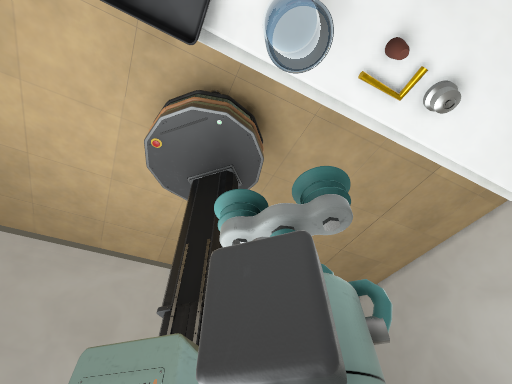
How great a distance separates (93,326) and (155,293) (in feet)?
1.505

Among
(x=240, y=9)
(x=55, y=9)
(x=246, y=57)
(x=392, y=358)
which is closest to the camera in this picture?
(x=240, y=9)

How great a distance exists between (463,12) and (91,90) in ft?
4.690

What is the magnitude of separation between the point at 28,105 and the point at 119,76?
20.29 inches

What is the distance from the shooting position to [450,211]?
6.249 feet

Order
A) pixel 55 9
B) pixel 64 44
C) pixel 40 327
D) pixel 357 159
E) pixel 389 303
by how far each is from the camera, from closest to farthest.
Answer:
pixel 389 303 < pixel 55 9 < pixel 64 44 < pixel 357 159 < pixel 40 327

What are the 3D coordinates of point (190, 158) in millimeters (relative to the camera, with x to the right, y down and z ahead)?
(-308, -158, 1239)

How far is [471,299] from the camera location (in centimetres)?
184.8

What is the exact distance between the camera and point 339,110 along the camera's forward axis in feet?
1.497

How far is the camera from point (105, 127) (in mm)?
1401

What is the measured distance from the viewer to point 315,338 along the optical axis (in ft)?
0.179

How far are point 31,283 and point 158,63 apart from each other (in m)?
1.762

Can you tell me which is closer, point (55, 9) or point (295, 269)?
point (295, 269)

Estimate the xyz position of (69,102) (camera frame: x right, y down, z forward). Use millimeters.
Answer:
(-925, -444, 1305)

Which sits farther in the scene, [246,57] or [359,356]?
[246,57]

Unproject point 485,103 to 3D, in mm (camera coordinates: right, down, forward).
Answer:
(383, -148, 439)

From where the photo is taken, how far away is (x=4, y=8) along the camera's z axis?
104.4cm

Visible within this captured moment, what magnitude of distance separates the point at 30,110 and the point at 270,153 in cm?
125.4

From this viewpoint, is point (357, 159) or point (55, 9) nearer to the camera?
point (55, 9)

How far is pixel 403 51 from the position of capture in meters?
0.352

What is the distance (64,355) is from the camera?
164.7 cm

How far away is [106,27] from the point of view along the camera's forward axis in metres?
1.094
